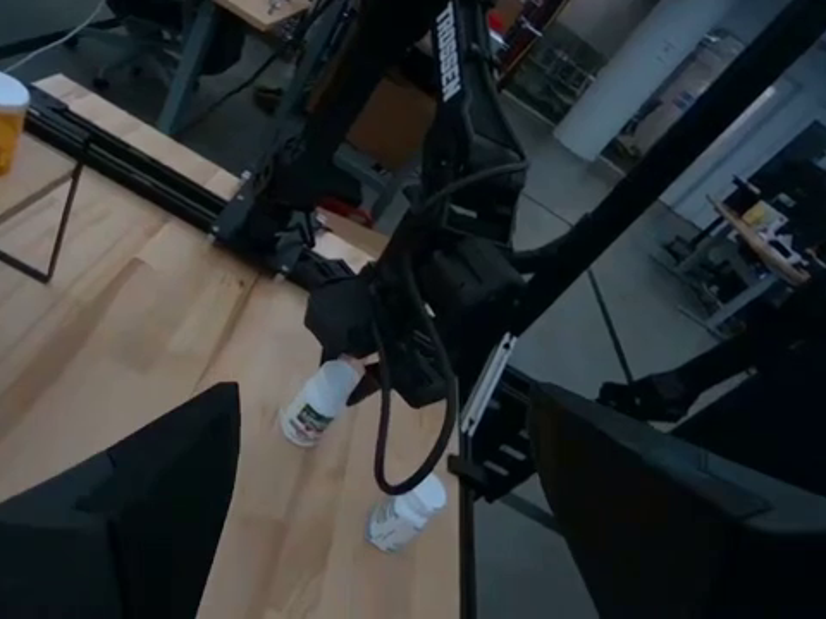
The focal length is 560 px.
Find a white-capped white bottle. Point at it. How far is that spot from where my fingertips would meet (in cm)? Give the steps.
Where the fingertips would meet: pixel (392, 411), depth ~ 11.0 cm
White-capped white bottle: pixel (400, 516), depth ~ 52.6 cm
Ahead = object depth - fingertip depth = 52.6 - 11.0 = 41.6 cm
Right of the fingertips ~ 4.6 cm
Down from the fingertips ~ 17.3 cm
Total distance = sqrt(ahead**2 + right**2 + down**2) = sqrt(41.6**2 + 4.6**2 + 17.3**2) = 45.3 cm
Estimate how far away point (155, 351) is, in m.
0.589
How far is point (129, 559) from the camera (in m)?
0.061
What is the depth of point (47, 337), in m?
0.533
